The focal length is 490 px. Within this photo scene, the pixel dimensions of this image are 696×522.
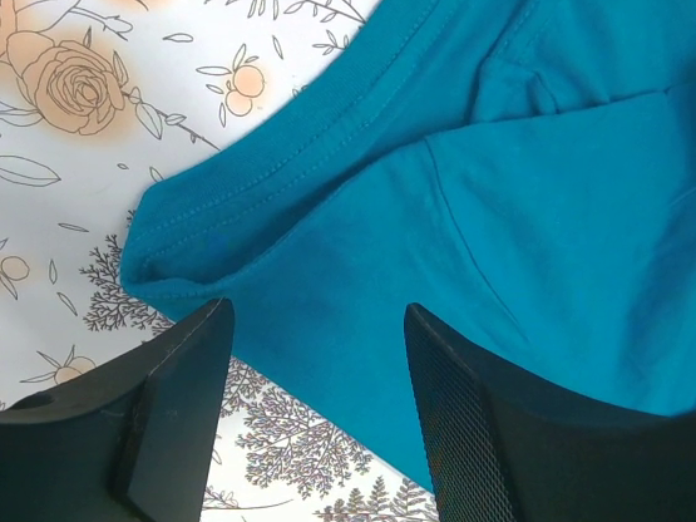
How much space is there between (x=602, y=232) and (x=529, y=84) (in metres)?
0.067

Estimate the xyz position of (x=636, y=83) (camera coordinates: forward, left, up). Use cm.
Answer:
(18.6, -10.7, 6.6)

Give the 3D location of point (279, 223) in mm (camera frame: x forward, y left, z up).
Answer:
(169, 24, 13)

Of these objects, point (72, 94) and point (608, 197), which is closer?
point (72, 94)

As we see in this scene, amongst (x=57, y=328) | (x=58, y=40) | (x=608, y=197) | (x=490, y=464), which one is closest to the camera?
(x=490, y=464)

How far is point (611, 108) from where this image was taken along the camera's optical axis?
0.602 feet

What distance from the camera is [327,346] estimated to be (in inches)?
7.47

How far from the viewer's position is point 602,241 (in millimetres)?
200

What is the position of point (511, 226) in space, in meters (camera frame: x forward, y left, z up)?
(0.185, -0.060, 0.013)

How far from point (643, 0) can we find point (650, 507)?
19.1 cm

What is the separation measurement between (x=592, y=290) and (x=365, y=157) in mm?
111

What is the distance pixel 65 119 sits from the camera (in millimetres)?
144

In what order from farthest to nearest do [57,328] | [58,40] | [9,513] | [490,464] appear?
[57,328]
[58,40]
[490,464]
[9,513]

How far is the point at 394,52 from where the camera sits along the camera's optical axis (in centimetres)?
16.2

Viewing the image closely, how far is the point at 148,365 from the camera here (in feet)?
0.298

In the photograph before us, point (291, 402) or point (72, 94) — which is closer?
point (72, 94)

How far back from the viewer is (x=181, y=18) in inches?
5.70

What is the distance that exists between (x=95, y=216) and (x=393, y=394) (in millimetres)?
131

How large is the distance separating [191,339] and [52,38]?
0.336 ft

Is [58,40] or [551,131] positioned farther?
[551,131]

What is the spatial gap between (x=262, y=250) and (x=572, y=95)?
0.123 meters

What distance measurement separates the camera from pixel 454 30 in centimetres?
16.5

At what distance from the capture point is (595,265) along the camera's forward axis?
0.202m
